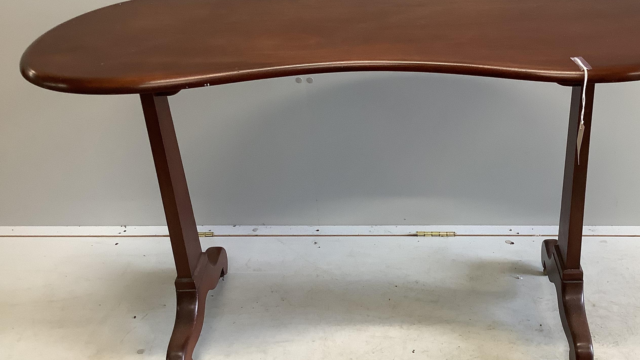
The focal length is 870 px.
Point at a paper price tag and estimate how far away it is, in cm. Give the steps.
Pixel: (582, 102)
Opposite edges: (578, 163), (582, 56)
Span in the image = √((582 - 578)² + (163 - 56)²) = 107 px
Actual span ≈ 17.0 cm
Depth = focal length · actual span / span in the image = 870 · 17.0 / 107 = 138.2 cm
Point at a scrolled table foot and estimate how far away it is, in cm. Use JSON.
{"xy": [569, 308], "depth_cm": 178.9}
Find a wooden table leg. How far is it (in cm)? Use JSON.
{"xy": [571, 240], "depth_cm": 179.0}
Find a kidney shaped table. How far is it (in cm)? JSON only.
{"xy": [362, 41], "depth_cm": 147.9}
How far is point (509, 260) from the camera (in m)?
2.079
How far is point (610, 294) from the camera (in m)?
1.956
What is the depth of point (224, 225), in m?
2.231
